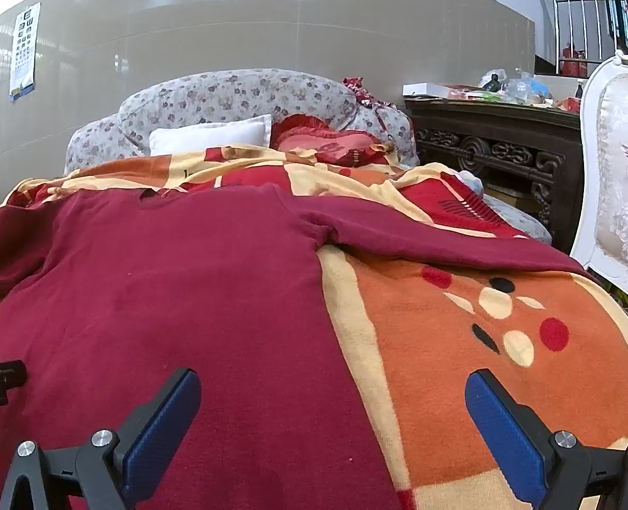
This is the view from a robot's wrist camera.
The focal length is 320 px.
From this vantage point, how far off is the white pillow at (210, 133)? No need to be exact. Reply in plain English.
The white pillow at (210, 133) sits about 92 cm away.
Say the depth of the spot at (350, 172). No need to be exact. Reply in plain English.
I'd estimate 70 cm.
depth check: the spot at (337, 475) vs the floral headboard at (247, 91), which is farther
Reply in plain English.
The floral headboard at (247, 91) is farther.
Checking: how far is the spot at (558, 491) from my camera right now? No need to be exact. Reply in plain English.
Around 4 cm.
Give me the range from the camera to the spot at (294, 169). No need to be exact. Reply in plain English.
Around 59 cm.
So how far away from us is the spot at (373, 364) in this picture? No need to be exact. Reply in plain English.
Its depth is about 19 cm.
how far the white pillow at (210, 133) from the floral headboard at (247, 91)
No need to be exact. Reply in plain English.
I'd say 22 cm.
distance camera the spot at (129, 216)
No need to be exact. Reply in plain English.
36 cm, roughly.
